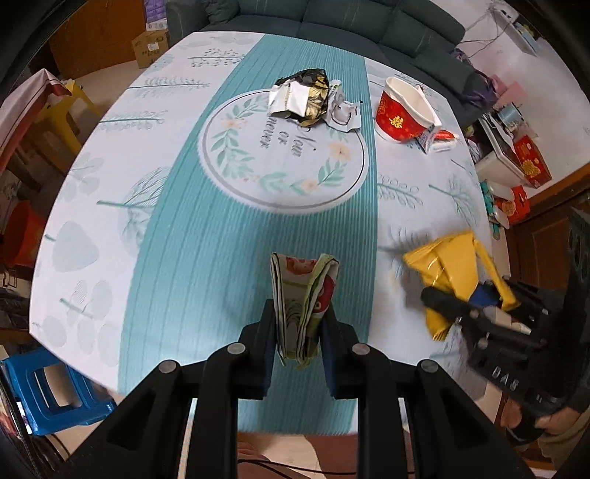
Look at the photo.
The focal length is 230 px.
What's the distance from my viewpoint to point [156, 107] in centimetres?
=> 23
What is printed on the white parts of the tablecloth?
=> They have a pale print of leaves and plant sprigs.
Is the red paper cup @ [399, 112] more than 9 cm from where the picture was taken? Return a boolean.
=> true
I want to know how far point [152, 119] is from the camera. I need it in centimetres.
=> 22
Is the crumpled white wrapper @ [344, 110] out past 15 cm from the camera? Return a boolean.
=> true
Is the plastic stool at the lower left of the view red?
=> No, it's blue.
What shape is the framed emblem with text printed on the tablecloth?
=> Round
